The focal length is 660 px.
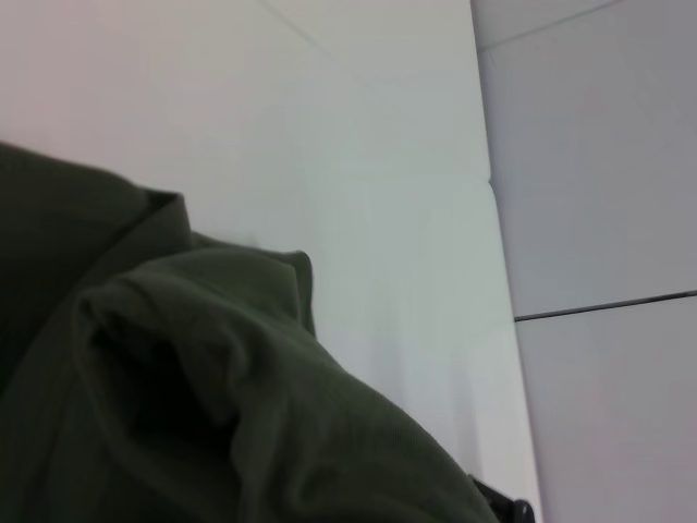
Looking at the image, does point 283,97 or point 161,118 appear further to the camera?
point 283,97

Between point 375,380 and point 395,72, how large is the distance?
0.317 meters

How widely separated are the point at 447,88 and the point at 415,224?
0.791 ft

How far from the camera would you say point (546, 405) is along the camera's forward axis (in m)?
0.821

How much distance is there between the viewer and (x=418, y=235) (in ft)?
2.029

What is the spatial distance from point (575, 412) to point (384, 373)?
0.400 m

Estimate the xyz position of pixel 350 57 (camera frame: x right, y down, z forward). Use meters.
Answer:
(0.007, -0.175, 0.559)

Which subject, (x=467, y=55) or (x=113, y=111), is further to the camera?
(x=467, y=55)

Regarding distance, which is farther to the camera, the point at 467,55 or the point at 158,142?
the point at 467,55

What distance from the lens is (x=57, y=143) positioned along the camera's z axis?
0.281 m

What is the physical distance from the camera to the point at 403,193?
606 mm

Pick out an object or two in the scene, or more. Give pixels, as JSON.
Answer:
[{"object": "shirt", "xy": [164, 413]}]

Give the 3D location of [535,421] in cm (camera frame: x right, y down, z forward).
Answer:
(24.0, 19.2, 82.5)

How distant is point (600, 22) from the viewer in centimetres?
84.6

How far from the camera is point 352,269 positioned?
0.490 metres

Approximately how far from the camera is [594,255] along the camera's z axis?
815 millimetres

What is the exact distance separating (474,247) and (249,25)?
0.414 metres

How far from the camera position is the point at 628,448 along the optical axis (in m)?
0.771
